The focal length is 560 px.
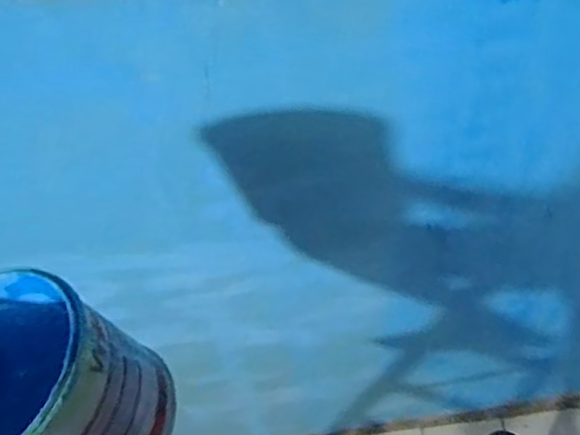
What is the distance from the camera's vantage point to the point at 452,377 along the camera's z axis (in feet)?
6.529

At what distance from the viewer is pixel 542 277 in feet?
4.343

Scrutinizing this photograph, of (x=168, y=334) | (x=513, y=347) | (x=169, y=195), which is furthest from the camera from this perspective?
(x=513, y=347)

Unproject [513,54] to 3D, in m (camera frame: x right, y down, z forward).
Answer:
(0.297, -0.216, 0.701)

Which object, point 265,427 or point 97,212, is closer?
point 97,212

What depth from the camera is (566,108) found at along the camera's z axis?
0.814 m

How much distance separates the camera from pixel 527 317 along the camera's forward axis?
153.0 cm

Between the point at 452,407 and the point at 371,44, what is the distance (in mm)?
1836

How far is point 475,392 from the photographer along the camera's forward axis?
81.97 inches

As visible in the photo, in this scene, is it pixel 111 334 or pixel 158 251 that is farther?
pixel 158 251

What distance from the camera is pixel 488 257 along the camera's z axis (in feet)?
4.062

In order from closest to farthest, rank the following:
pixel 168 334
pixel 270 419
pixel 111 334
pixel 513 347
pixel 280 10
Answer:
pixel 111 334 → pixel 280 10 → pixel 168 334 → pixel 513 347 → pixel 270 419

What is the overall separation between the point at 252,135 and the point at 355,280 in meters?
0.586

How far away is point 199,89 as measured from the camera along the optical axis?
749 millimetres

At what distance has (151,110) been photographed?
0.787 metres

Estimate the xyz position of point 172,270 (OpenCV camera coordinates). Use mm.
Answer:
(-226, 101, 1178)

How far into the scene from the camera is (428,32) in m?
0.675

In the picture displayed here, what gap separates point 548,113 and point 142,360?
654 millimetres

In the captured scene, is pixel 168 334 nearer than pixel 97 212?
No

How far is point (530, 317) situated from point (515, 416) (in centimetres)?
91.4

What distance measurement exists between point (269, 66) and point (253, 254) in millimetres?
528

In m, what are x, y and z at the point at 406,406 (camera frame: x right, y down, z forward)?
(0.445, 0.706, 2.174)

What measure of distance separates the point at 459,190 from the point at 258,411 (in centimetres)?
150.1
